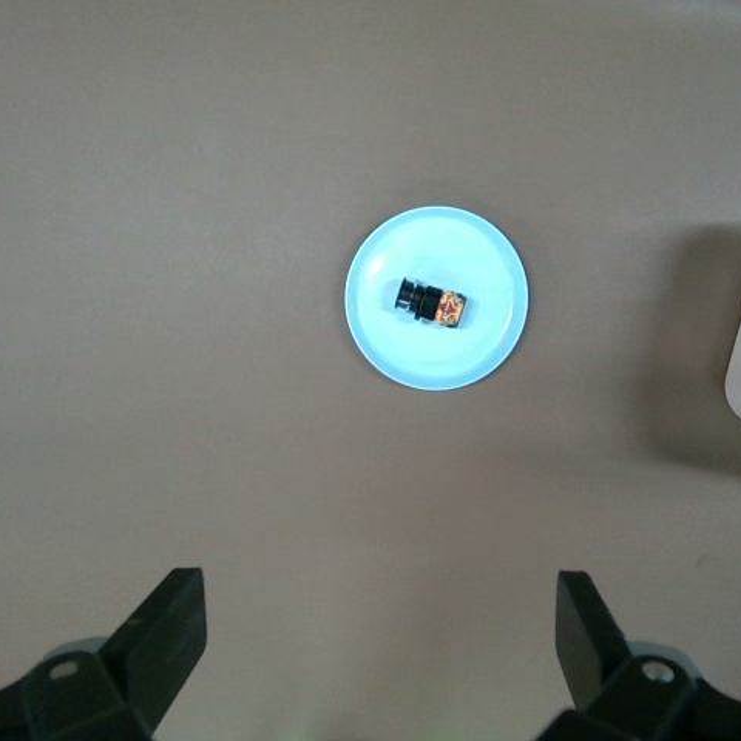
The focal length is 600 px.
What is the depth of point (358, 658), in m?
0.683
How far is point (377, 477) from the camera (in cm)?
65.3
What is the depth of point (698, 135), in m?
0.600
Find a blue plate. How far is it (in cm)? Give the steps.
Pixel: (436, 246)
Endpoints: (345, 298), (527, 298)
Size in the image = 527 - 345 = 182 px
Actual size ≈ 18.6 cm
Distance from the camera = focal length × actual size / size in the image = 600 × 18.6 / 182 = 61.3 cm
